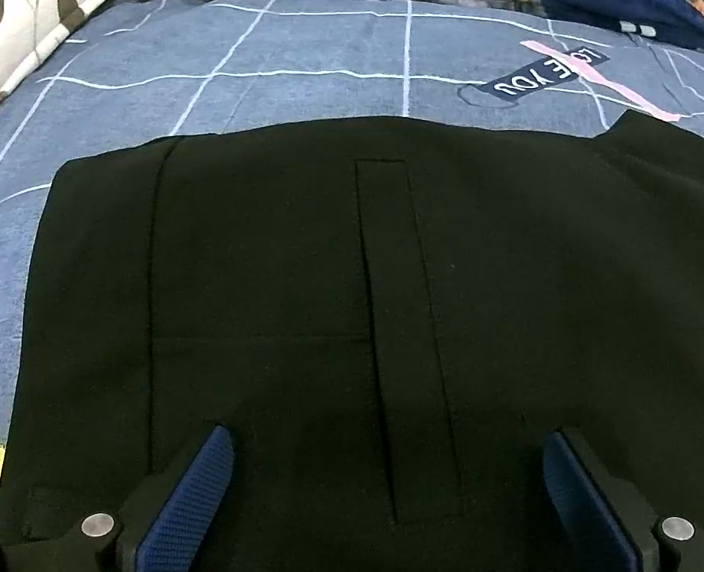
The distance between the camera and the surface at (639, 151) comes out to 7.3 inches.
Between the surface at (458, 250) and the surface at (201, 13), the object deeper in the scene is the surface at (201, 13).
The surface at (583, 262) has a depth from the camera of 5.2 inches.
The photo places the surface at (569, 249) at a depth of 5.3 inches.
Of the surface at (635, 286) and the surface at (671, 143), the more remote from the camera is the surface at (671, 143).
